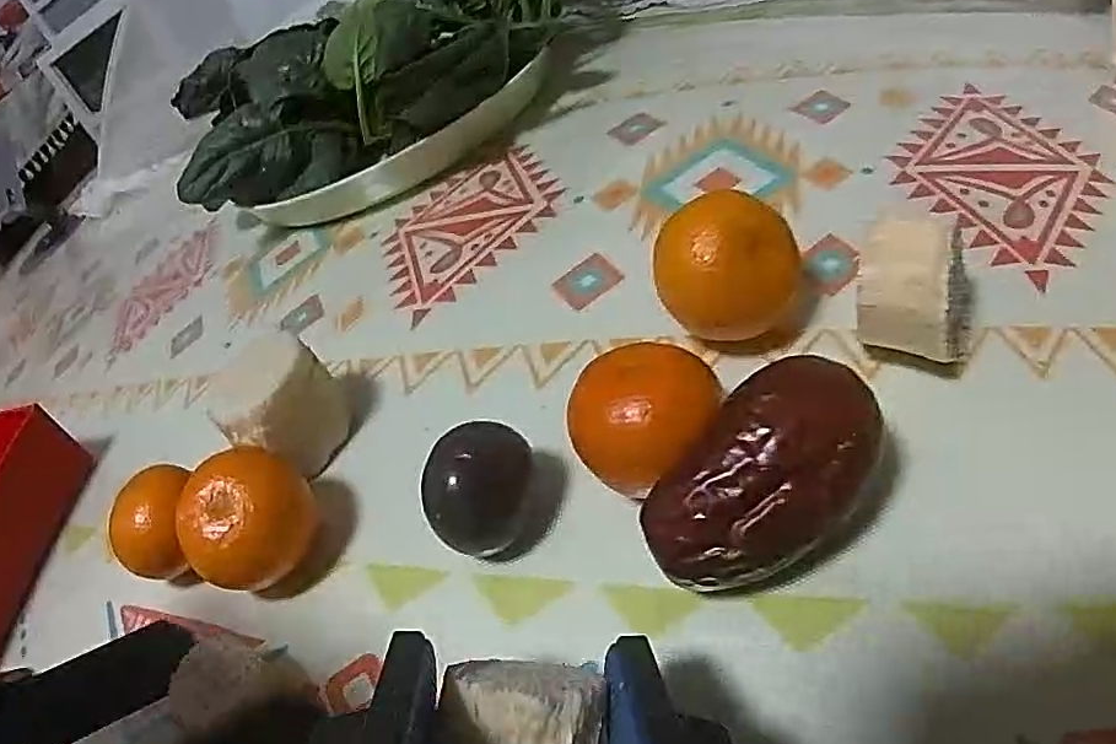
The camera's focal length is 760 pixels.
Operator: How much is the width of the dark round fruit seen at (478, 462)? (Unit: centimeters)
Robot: roughly 2.3 cm
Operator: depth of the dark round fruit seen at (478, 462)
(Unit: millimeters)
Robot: roughly 156 mm
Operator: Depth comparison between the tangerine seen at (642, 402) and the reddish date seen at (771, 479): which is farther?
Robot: the tangerine
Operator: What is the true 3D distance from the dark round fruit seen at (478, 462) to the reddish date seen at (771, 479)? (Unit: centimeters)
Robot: roughly 6.1 cm
